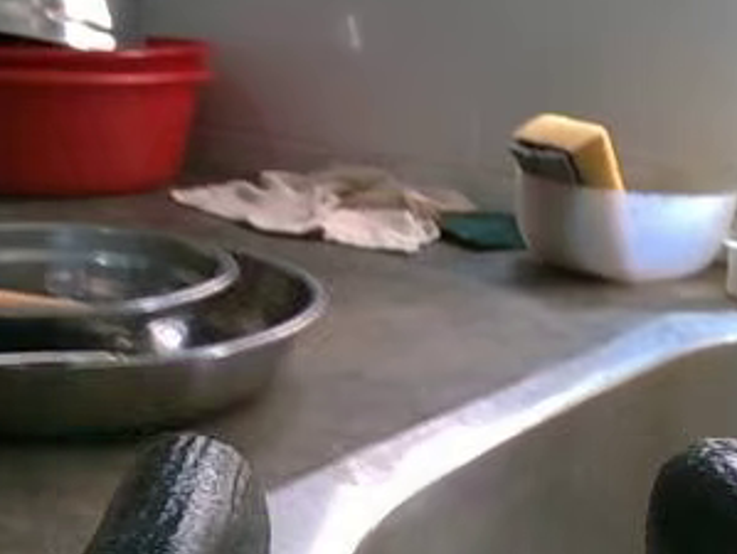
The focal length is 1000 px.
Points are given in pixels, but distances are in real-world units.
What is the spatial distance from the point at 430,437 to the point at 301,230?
13.57 inches

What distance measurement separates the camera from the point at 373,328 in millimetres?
483

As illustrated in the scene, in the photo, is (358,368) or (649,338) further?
(649,338)

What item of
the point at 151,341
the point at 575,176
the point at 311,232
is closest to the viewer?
the point at 151,341

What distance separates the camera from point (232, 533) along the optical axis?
0.284ft

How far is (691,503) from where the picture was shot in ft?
0.301

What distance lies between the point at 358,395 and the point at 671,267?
27.1 centimetres

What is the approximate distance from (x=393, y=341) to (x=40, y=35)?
0.424m

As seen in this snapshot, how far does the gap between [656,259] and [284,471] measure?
33.5 centimetres

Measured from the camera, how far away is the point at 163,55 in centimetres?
76.6

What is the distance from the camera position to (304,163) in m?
0.887

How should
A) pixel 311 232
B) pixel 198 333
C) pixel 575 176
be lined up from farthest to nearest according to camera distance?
1. pixel 311 232
2. pixel 575 176
3. pixel 198 333

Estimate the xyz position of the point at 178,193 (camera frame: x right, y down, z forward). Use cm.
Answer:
(-14.8, -6.4, 79.3)

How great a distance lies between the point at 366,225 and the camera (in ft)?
2.307

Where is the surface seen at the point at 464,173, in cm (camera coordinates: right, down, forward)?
(7.5, -7.9, 78.9)

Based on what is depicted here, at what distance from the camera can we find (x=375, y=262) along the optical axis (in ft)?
2.051

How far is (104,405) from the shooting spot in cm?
32.2

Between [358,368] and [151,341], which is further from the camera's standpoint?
[358,368]

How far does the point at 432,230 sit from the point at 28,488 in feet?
1.447

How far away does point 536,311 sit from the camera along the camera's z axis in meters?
0.531

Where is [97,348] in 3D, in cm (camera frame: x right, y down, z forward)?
(-8.9, 2.4, 32.9)

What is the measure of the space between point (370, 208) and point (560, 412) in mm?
397

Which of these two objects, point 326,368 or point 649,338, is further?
point 649,338
